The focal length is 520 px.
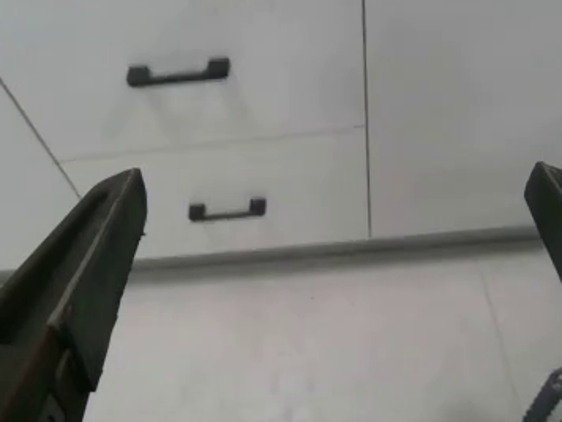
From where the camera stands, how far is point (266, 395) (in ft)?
2.442

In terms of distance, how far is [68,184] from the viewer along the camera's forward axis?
0.641 meters

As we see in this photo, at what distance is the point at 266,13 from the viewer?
0.473m

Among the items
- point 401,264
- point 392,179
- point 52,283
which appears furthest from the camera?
point 401,264

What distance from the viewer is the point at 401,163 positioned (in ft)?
2.073

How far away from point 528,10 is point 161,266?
65.1 centimetres

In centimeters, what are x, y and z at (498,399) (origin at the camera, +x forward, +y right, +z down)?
(70.0, 29.7, 25.7)

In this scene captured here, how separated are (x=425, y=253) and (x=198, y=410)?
16.79 inches

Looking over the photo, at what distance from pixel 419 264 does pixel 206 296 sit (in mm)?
350

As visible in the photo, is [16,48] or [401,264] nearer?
[16,48]

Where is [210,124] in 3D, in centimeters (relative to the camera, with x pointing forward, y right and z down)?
(57.5, -7.8, -9.6)

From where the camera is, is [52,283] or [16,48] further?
[16,48]

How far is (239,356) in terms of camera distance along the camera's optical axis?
784mm

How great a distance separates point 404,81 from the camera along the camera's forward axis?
535 millimetres

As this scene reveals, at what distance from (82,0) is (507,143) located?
0.481 m

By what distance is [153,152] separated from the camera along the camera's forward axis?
0.605 meters

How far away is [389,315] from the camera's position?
0.791 metres

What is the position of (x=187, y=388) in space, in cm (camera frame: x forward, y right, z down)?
(76.6, -13.8, 25.8)

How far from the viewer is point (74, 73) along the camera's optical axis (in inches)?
20.42

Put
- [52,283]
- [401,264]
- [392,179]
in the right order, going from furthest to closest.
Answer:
[401,264] → [392,179] → [52,283]

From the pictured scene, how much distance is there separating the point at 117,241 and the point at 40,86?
0.488m

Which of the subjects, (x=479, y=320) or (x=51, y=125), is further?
(x=479, y=320)

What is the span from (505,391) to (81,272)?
29.20 inches
